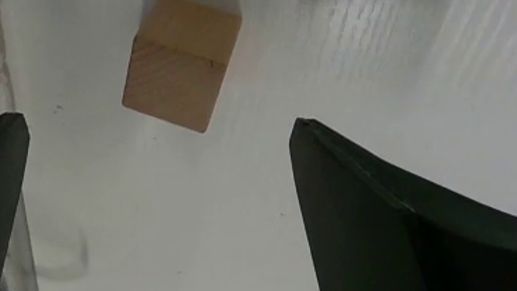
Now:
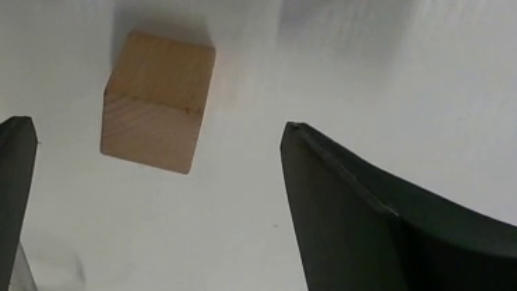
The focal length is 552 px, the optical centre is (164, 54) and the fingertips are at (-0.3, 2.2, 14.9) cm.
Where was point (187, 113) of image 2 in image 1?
[211, 66]
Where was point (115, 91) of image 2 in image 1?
[144, 39]
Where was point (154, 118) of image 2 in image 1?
[179, 68]
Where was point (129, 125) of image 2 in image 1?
[154, 74]
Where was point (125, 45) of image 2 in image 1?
[155, 5]
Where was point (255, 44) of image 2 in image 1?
[278, 18]
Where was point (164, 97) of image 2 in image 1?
[190, 48]
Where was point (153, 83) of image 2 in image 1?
[181, 35]
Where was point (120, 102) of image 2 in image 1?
[148, 50]
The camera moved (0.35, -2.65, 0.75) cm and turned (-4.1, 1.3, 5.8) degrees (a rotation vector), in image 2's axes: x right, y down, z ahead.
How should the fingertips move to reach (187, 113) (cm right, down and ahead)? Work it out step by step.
Same point in image 1: (211, 66)
Lens distortion: small
With the camera's turn undone = (211, 66) rotated by (4.1, -1.3, -5.8) degrees = (197, 22)
Parallax in y = 22 - 113 = -91 px
Pixels from centre = 22 - 54 = -32 px
Depth = (focal length * move down - pixels from centre * move ahead) / parallax = (552 * (-2.65) - (-32) * 0.75) / (-91) = (-1462.8 - (-24)) / (-91) = -1438.8 / (-91) = 15.8 cm
Right of the camera = (x - centre x) * depth / focal length = (187 - 164) * 15.8 / 552 = 0.7 cm
Down from the camera = (y - centre y) * depth / focal length = (113 - 54) * 15.8 / 552 = 1.7 cm
From the fingertips = (right, down, depth) - fingertips = (0.7, 1.7, 15.8) - (-0.3, 2.2, 14.9) = (1.0, -0.5, 0.9) cm
If I closed now, would that point be between the fingertips? maybe
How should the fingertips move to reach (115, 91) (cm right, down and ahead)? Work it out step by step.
Same point in image 1: (144, 39)
Lens distortion: small
With the camera's turn undone = (144, 39) rotated by (4.1, -1.3, -5.8) degrees = (128, 2)
Parallax in y = 2 - 91 = -89 px
Pixels from centre = 2 - 54 = -52 px
Depth = (focal length * move down - pixels from centre * move ahead) / parallax = (552 * (-2.65) - (-52) * 0.75) / (-89) = (-1462.8 - (-39)) / (-89) = -1423.8 / (-89) = 16.0 cm
Right of the camera = (x - centre x) * depth / focal length = (115 - 164) * 16.0 / 552 = -1.4 cm
Down from the camera = (y - centre y) * depth / focal length = (91 - 54) * 16.0 / 552 = 1.1 cm
From the fingertips = (right, down, depth) - fingertips = (-1.4, 1.1, 16.0) - (-0.3, 2.2, 14.9) = (-1.1, -1.1, 1.1) cm
If I closed now, would that point be between the fingertips? no
